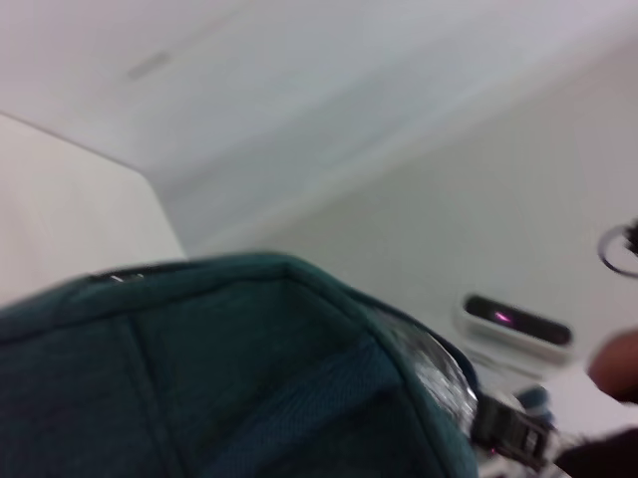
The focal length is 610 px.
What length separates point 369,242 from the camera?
4.954 ft

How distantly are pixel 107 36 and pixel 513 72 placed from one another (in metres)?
0.848

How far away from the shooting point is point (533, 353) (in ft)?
4.864

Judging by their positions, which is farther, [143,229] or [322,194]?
[322,194]

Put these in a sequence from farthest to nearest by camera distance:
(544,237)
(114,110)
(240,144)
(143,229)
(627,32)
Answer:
1. (544,237)
2. (627,32)
3. (240,144)
4. (143,229)
5. (114,110)

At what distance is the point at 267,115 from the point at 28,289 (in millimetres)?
426

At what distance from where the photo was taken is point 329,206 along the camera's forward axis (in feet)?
4.974

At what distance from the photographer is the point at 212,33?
1.826 feet

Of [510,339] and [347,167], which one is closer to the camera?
[347,167]

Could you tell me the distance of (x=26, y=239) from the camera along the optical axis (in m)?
0.477

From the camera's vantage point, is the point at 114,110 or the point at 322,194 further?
the point at 322,194

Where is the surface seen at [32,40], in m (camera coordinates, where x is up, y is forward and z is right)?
(0.151, 0.457, -0.209)

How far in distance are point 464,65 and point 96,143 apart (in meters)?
0.580

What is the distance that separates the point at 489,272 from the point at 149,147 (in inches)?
39.16

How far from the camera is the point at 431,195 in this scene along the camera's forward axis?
1485 mm

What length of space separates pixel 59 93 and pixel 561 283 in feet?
4.110

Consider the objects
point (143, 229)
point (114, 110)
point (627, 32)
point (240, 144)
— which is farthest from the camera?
point (627, 32)

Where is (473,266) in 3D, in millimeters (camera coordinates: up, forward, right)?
(-60, 1484, 390)

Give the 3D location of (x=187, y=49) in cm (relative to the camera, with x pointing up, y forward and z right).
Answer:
(17.8, 56.2, -11.5)

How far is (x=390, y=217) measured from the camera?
1501 mm

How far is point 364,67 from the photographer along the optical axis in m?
0.781

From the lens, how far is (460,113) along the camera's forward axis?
4.056 feet

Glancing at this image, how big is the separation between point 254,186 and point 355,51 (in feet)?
1.310
